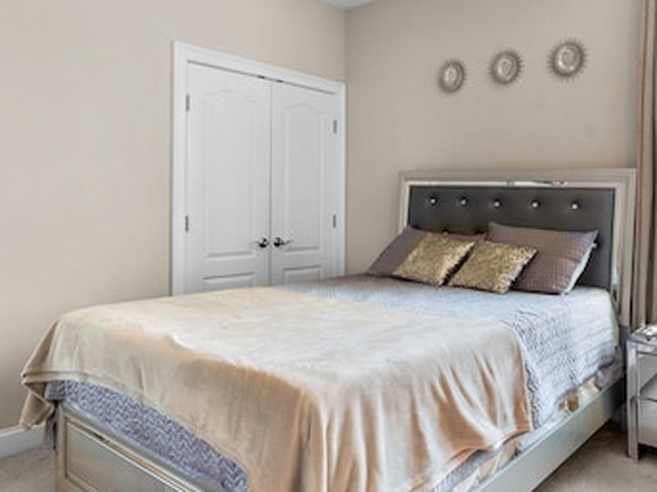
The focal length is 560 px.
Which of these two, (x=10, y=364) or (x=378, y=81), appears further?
(x=378, y=81)

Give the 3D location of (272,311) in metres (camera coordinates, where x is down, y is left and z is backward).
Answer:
(0.26, 0.21, -2.39)

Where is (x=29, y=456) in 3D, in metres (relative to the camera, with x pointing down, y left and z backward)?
(1.01, 1.41, -3.08)

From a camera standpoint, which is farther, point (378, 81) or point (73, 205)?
point (378, 81)

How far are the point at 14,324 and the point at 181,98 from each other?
1.50 m

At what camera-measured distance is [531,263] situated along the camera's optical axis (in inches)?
110

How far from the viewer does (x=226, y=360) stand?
5.44 feet

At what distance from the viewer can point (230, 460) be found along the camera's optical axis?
61.9 inches

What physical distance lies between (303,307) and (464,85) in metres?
2.06

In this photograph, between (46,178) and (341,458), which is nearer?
(341,458)

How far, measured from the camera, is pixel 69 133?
3160 mm

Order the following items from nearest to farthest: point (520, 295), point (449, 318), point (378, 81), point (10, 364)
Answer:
1. point (449, 318)
2. point (520, 295)
3. point (10, 364)
4. point (378, 81)

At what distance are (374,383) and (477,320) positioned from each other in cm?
72

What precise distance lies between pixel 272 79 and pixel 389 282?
176 centimetres

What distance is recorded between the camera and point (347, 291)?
285 centimetres

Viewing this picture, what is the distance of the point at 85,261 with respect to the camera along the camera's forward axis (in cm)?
327

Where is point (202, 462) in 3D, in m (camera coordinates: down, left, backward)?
(0.61, 0.34, -1.71)

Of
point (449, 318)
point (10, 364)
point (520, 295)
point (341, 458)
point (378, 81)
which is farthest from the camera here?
point (378, 81)

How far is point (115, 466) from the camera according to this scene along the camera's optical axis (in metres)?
2.10

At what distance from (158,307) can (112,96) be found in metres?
1.47

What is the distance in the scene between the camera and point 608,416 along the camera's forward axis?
8.85 ft

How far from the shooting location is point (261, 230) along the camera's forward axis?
13.2 feet

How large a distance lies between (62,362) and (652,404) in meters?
2.49
